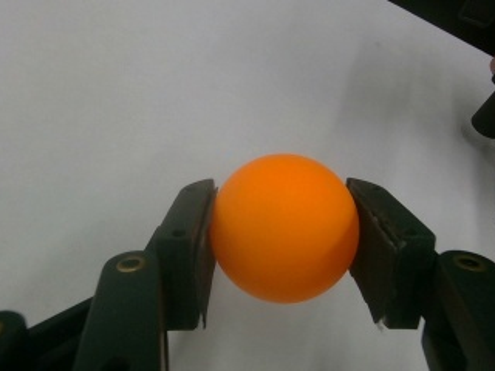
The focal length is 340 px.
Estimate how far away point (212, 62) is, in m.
0.21
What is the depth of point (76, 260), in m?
0.13
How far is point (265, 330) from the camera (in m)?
0.14
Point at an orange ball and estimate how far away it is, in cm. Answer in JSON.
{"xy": [285, 220], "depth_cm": 6.6}
